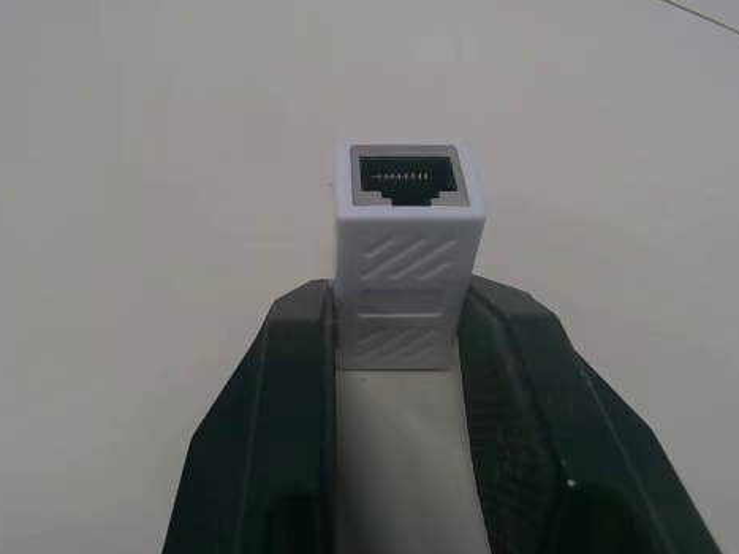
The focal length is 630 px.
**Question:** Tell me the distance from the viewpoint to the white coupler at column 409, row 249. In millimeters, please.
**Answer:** 85

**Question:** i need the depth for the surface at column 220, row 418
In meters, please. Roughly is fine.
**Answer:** 0.07

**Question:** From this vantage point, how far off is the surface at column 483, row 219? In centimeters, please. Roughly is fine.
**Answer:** 8

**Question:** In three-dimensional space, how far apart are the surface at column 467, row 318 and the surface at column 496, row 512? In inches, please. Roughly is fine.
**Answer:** 1

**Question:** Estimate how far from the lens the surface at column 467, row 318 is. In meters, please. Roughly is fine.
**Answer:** 0.09

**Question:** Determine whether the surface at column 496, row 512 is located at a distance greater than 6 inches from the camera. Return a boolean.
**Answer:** False

